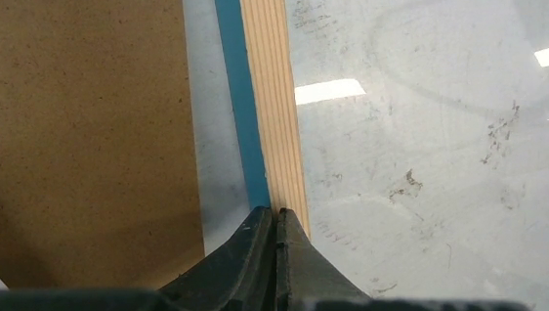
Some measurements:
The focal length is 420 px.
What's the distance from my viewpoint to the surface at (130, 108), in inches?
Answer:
Estimated at 5.2 in.
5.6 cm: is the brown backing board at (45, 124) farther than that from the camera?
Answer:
Yep
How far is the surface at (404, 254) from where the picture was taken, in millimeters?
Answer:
It's roughly 219 mm from the lens.
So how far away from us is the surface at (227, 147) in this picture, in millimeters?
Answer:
155 mm or so.
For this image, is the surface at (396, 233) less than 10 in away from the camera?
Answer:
Yep
